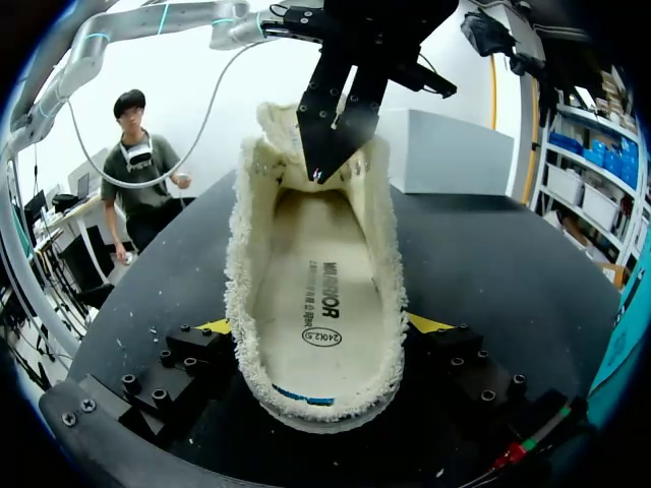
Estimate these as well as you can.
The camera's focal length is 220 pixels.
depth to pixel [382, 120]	0.356 meters
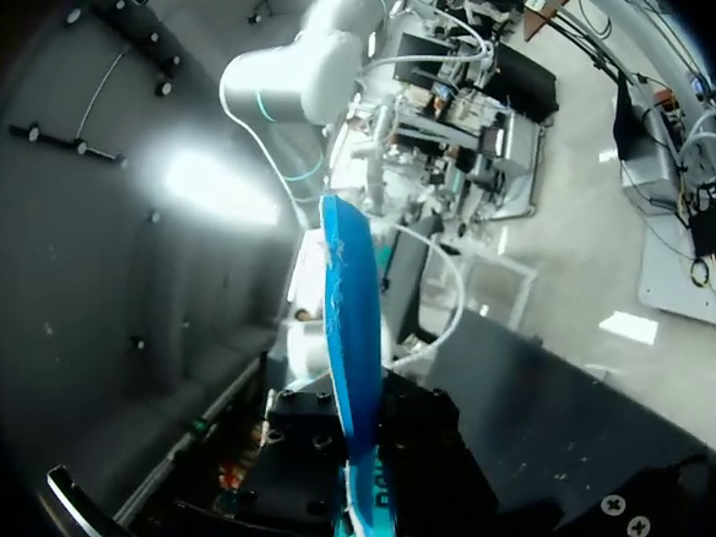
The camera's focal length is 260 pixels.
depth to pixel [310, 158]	0.455 meters
